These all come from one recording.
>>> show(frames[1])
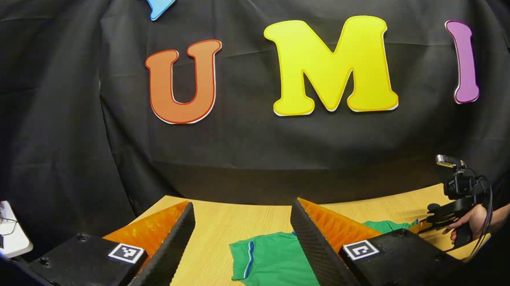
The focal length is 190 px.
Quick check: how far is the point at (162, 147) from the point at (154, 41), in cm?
Around 41.6 cm.

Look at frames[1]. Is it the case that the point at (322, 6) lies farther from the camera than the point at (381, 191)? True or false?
False.

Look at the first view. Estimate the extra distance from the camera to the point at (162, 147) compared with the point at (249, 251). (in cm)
The point at (162, 147) is farther by 20.2 cm.

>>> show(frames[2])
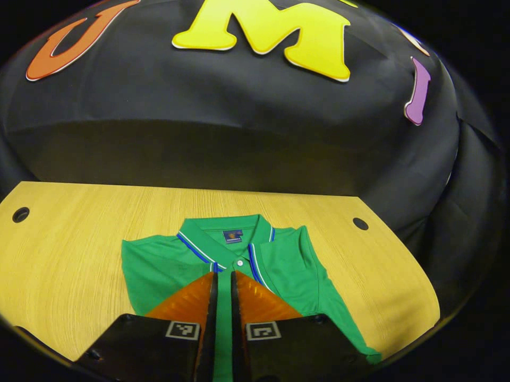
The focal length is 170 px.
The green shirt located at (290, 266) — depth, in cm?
It's 22.7 cm away.

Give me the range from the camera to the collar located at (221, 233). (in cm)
Estimated at 24.9 cm.

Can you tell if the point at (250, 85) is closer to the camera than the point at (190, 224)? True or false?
True.

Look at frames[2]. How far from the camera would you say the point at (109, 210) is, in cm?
The camera is 20.3 cm from the point at (109, 210).

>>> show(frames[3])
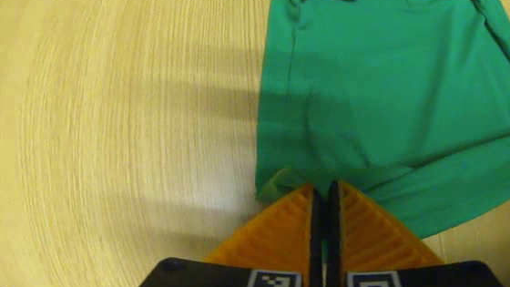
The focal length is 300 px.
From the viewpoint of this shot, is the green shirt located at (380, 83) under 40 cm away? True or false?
True.

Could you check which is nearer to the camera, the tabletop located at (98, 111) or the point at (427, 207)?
The point at (427, 207) is closer.

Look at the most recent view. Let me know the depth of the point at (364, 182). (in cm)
I'd say 20.9 cm.

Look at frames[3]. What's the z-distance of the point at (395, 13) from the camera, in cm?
Depth: 23.0 cm.

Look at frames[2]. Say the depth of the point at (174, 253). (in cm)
The point at (174, 253) sits about 19.5 cm away.

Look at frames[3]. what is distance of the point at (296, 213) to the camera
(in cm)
It's 13.1 cm away.

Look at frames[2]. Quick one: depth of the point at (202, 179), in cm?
Around 28.0 cm.

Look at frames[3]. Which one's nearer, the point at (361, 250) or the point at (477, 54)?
Should be the point at (361, 250).

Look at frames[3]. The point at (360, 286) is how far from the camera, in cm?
7.3 cm or so.

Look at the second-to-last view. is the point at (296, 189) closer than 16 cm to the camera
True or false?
False.

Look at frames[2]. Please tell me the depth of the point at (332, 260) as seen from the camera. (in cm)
About 27.4 cm from the camera.

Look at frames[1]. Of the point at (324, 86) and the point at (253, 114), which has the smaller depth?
The point at (324, 86), I think.

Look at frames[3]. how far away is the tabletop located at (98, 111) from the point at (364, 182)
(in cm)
approx 23.6 cm

